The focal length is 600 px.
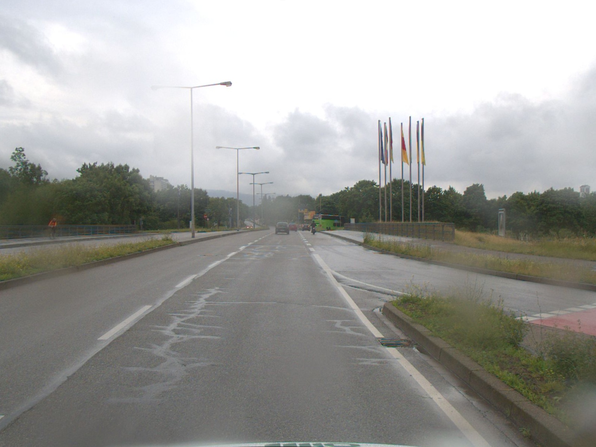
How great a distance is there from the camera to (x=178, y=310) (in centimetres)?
983

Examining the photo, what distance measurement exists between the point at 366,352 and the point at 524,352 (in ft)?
5.54

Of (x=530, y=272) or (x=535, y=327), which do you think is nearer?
(x=535, y=327)

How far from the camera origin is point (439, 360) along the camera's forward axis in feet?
22.1

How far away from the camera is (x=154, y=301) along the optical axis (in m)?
10.8

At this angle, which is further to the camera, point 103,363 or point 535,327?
point 535,327

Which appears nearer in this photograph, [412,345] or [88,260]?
[412,345]

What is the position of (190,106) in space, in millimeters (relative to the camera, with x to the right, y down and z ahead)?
(-7501, -7791, 41874)

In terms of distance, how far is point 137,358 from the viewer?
6.58m

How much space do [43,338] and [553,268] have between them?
1508 centimetres

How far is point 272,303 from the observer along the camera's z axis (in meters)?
10.8

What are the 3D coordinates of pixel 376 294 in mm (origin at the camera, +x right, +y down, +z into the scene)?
(1618, 1393, 12526)

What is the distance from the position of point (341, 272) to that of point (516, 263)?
566 centimetres

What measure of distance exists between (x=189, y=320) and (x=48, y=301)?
11.0 ft

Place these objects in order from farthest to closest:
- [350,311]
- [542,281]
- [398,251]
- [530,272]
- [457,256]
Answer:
[398,251], [457,256], [530,272], [542,281], [350,311]

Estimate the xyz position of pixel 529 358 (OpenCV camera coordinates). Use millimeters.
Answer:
(2354, 1305, 6192)

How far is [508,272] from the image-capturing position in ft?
60.2

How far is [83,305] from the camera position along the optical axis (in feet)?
33.5

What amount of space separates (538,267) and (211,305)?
11988 mm

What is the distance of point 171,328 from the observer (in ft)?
26.3

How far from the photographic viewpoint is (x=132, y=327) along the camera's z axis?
825 cm

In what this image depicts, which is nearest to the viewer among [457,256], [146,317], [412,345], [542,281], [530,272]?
[412,345]

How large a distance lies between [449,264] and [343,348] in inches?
624
